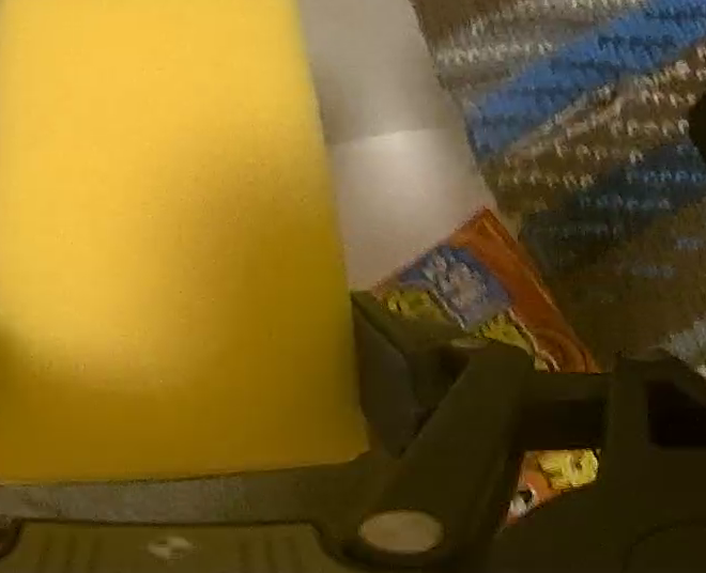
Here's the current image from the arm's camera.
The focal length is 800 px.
The distance between the lens and point (143, 119) is 141 mm.
Point (201, 266) has a depth from the camera of 136 mm.
Seen from the camera, the colourful packet seen at (481, 298) lies at a depth of 334 mm.
Judging by eye, the yellow sponge seen at (160, 202) is 138 mm from the camera.
